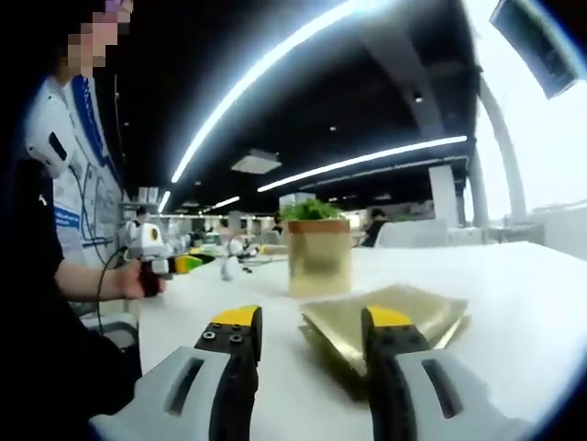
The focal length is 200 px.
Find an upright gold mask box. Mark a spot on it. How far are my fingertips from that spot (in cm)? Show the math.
Where the fingertips would meet: pixel (325, 300), depth ≈ 12.8 cm
Upright gold mask box: pixel (318, 254), depth ≈ 37.4 cm
Ahead = object depth - fingertip depth = 37.4 - 12.8 = 24.6 cm
Right of the fingertips ≈ 0.8 cm
Down from the fingertips ≈ 0.9 cm
Total distance = sqrt(ahead^2 + right^2 + down^2) = sqrt(24.6^2 + 0.8^2 + 0.9^2) = 24.6 cm
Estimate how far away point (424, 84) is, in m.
1.989
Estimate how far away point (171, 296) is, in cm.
31.3
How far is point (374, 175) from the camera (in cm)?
521.4
